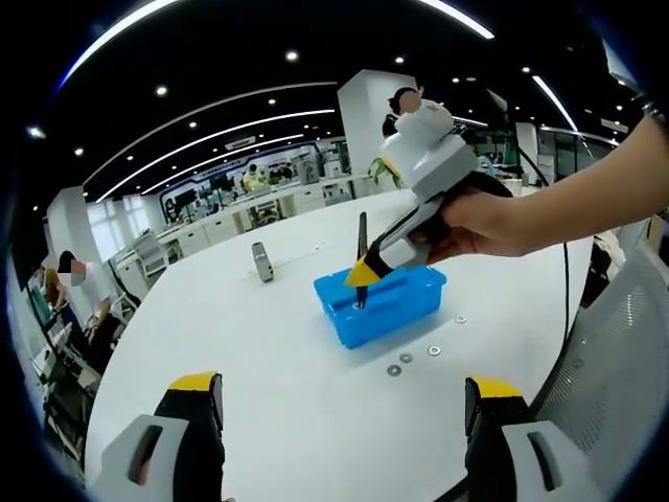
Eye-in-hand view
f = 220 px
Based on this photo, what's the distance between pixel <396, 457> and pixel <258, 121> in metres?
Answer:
4.9 m
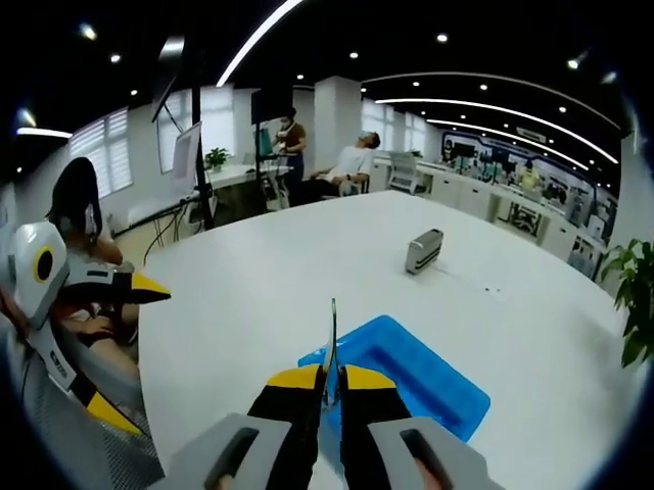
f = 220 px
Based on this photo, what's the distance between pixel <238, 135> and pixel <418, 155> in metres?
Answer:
4.2 m
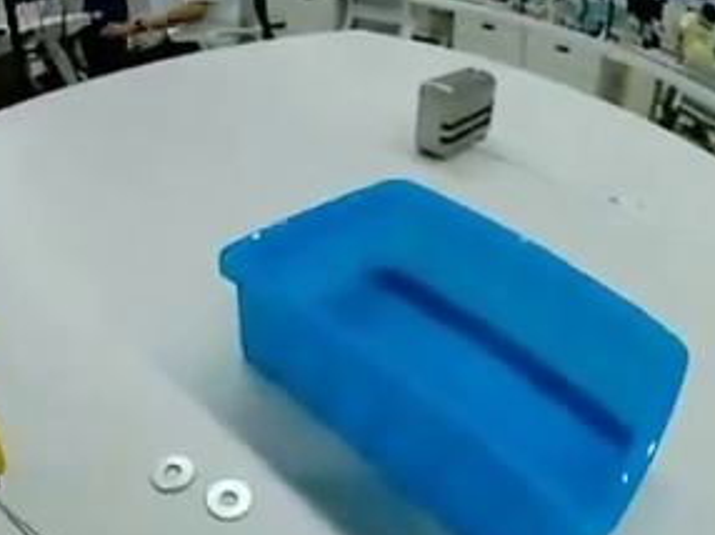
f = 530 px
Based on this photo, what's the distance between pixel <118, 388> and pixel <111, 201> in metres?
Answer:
0.2 m
